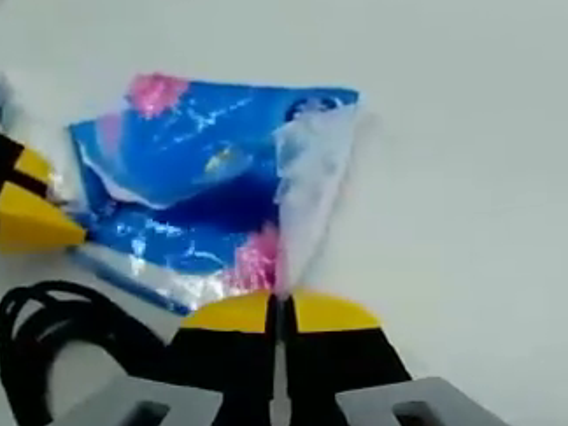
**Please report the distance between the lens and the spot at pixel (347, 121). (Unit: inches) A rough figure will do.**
Around 6 in

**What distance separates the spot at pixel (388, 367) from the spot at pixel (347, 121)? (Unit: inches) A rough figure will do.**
Around 4 in

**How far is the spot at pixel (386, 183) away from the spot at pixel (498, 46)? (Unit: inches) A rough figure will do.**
Around 3 in

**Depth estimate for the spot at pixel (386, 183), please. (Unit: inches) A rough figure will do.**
Around 5 in

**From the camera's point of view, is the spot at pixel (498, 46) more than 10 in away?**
No

